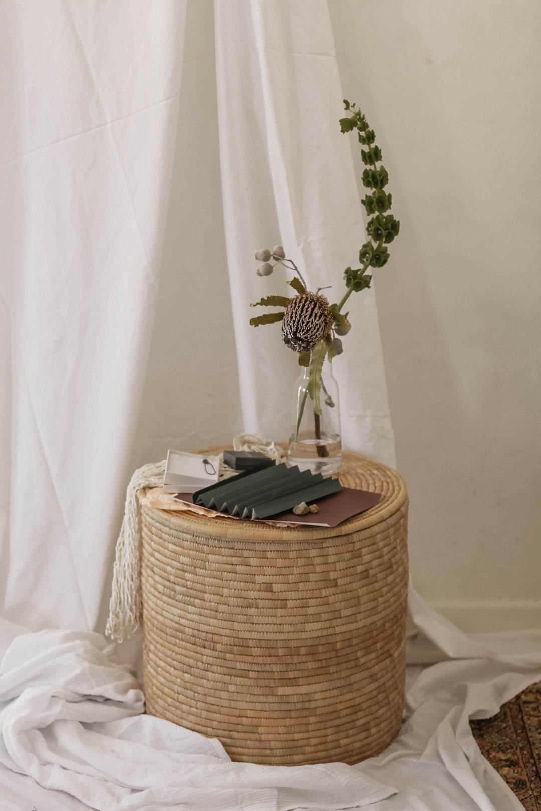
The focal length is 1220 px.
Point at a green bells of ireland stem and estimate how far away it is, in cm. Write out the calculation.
Pixel: (321, 316)
Opposite edges: (295, 462), (363, 115)
Apparent size = sqrt((363 - 295)^2 + (462 - 115)^2) = 354 px
Actual size ≈ 58.6 cm
Distance = focal length * actual size / apparent size = 1220 * 58.6 / 354 = 202.0 cm
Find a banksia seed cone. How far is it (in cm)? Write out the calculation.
Pixel: (306, 322)
Opposite edges: (293, 350), (318, 295)
Apparent size = sqrt((318 - 293)^2 + (350 - 295)^2) = 60 px
Actual size ≈ 9.7 cm
Distance = focal length * actual size / apparent size = 1220 * 9.7 / 60 = 197.2 cm
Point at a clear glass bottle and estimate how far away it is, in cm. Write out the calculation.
Pixel: (315, 426)
Opposite edges: (315, 472), (325, 363)
Apparent size = sqrt((325 - 315)^2 + (472 - 363)^2) = 109 px
Actual size ≈ 18.4 cm
Distance = focal length * actual size / apparent size = 1220 * 18.4 / 109 = 205.9 cm
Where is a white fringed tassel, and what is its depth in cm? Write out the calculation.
Pixel: (131, 539)
Opposite edges: (105, 634), (240, 434)
Apparent size = sqrt((240 - 105)^2 + (634 - 434)^2) = 241 px
Actual size ≈ 40.9 cm
Distance = focal length * actual size / apparent size = 1220 * 40.9 / 241 = 207.0 cm
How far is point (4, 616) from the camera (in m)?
2.267
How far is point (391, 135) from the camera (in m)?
2.277
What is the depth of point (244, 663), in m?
1.888
